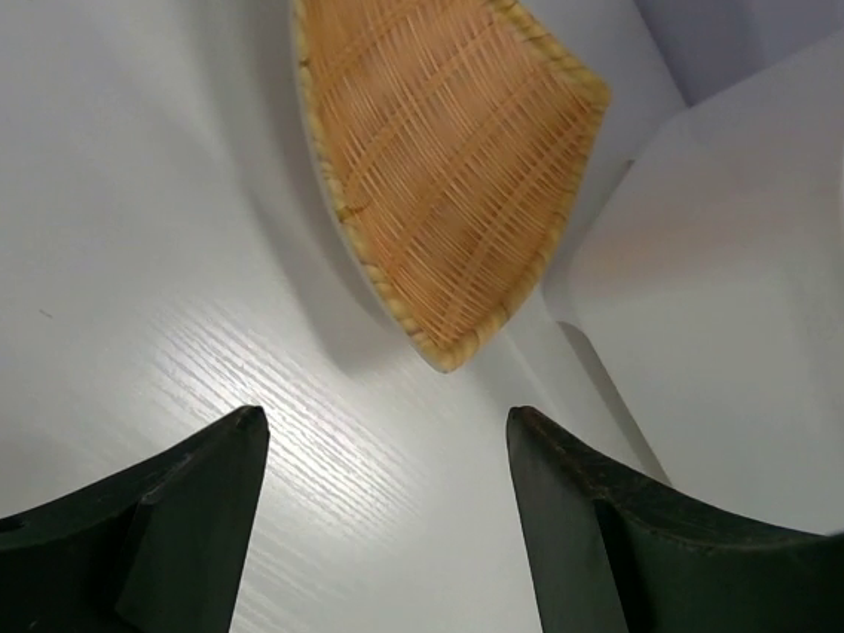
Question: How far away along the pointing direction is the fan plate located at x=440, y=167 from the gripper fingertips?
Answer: Depth-wise, along the approach, the fan plate located at x=440, y=167 lies in front of the fingers by 7.1 inches.

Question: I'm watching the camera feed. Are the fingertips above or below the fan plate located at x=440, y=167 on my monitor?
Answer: The fingertips appear below the fan plate located at x=440, y=167 in the frame.

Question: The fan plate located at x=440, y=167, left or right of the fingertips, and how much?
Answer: I need to move sideways to line up with the fan plate located at x=440, y=167, and the move is 0.9 inches right.

